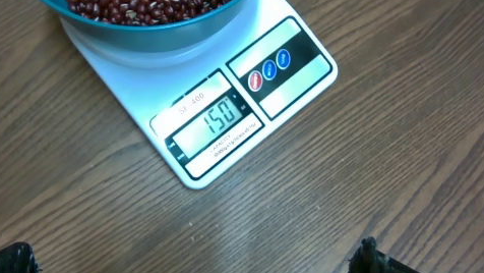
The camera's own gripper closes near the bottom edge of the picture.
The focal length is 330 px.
Report the distance the white scale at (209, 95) lies ahead of the fingertips along the gripper's heading.
1) 167 millimetres
2) 31 millimetres
3) 95 millimetres
4) 54 millimetres
1
Sideways adjustment for the display at (209, 124)?
8 millimetres right
Give the lateral move that would center the gripper on the white scale.
9 millimetres right
Is the display at (209, 124) beyond where the jaws end up after a 200 millimetres advance along their pointing direction?
1) Yes
2) No
2
